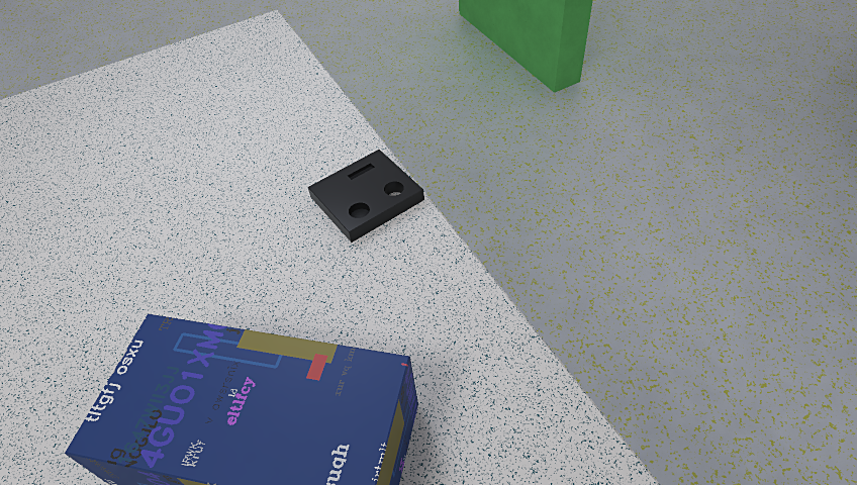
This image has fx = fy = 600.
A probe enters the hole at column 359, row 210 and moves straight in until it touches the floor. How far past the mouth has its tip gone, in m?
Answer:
0.008
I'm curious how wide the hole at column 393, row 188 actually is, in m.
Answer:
0.017
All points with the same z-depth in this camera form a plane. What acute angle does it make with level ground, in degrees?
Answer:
40
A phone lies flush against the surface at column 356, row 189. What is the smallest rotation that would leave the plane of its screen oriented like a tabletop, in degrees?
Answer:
0
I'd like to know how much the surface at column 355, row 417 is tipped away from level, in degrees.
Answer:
0
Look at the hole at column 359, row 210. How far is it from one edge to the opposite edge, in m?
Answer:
0.018
